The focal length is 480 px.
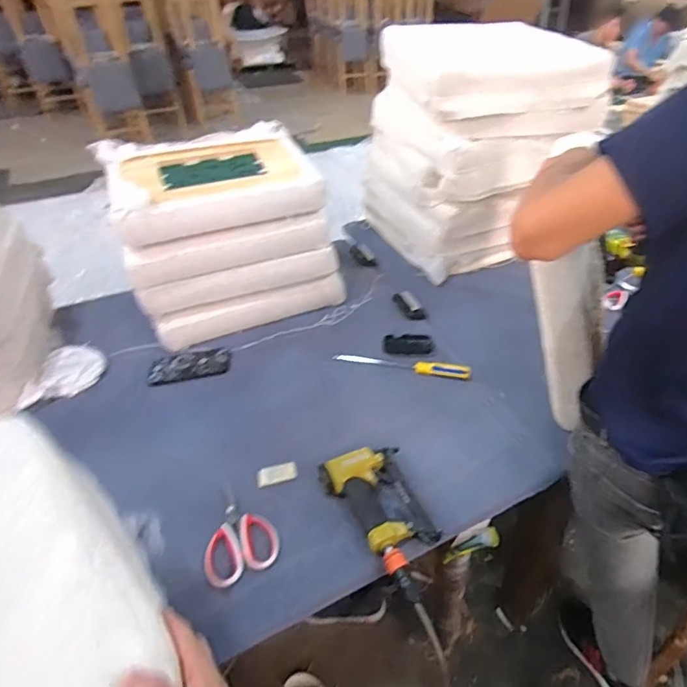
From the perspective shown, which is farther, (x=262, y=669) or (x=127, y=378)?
(x=262, y=669)

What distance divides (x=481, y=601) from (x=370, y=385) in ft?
2.775

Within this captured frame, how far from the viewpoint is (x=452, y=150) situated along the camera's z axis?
1.088 metres

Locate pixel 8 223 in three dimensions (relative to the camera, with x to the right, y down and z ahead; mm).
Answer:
(-739, -279, 1201)

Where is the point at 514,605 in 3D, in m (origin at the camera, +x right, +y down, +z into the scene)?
(0.503, 0.745, 1.385)

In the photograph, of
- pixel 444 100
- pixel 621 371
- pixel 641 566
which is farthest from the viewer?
pixel 444 100

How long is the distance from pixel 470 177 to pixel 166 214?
694 millimetres

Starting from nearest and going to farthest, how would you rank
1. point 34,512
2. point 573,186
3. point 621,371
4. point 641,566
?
1. point 573,186
2. point 34,512
3. point 621,371
4. point 641,566

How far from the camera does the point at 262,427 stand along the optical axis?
3.194ft

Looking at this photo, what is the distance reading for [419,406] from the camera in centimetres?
100.9

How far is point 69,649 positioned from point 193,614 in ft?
0.788

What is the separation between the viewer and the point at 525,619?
136.0cm

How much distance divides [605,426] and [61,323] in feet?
4.074

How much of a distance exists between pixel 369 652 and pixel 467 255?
3.673ft

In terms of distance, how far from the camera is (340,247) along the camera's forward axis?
5.199 ft

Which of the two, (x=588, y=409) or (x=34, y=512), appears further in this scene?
(x=588, y=409)

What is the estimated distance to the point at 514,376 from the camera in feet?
3.384

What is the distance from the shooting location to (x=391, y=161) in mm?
1421

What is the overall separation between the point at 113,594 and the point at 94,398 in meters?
0.667

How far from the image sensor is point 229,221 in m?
1.098

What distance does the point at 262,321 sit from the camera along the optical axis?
1.241m

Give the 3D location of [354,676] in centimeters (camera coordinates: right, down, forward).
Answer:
(4.7, 87.2, 135.2)
